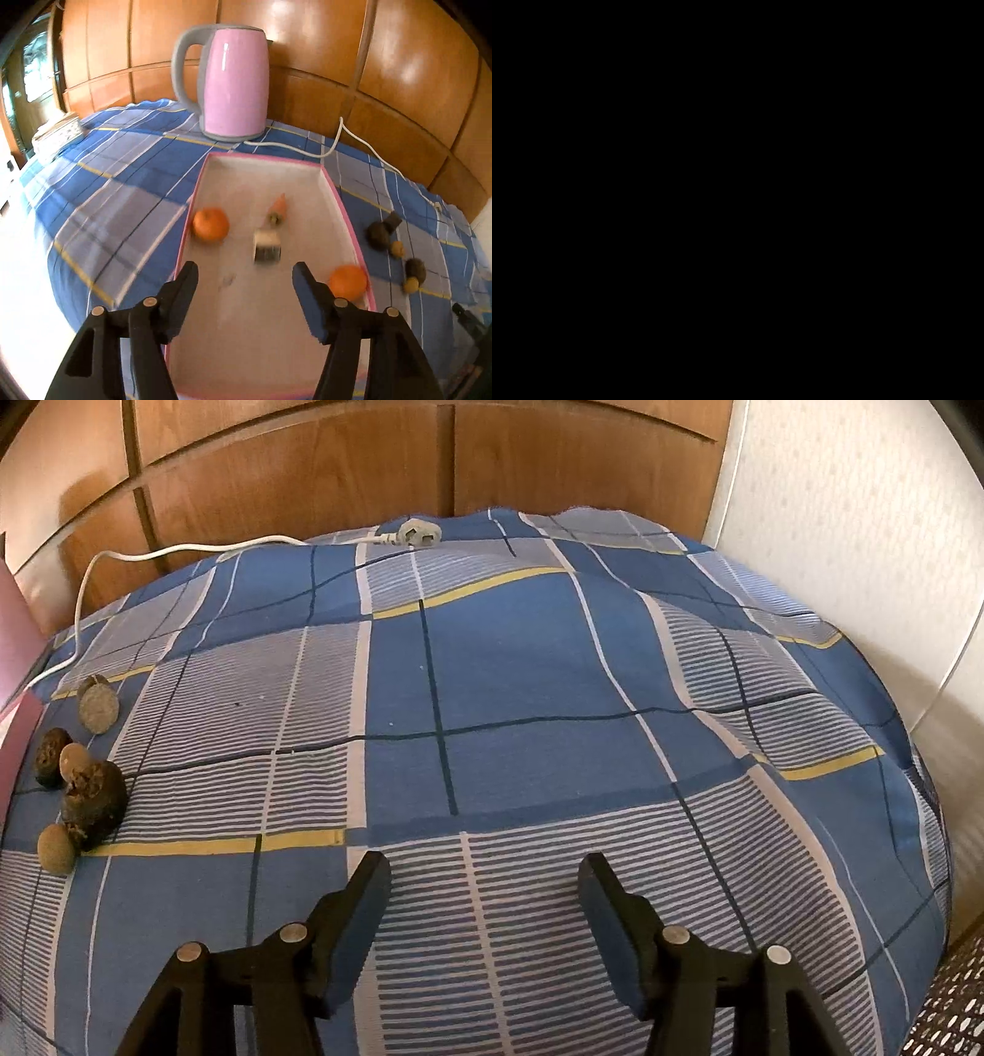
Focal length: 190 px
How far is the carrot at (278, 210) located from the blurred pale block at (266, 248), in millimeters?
about 77 mm

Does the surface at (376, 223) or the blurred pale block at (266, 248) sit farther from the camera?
the surface at (376, 223)

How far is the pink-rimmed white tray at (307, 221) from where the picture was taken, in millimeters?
about 237 mm

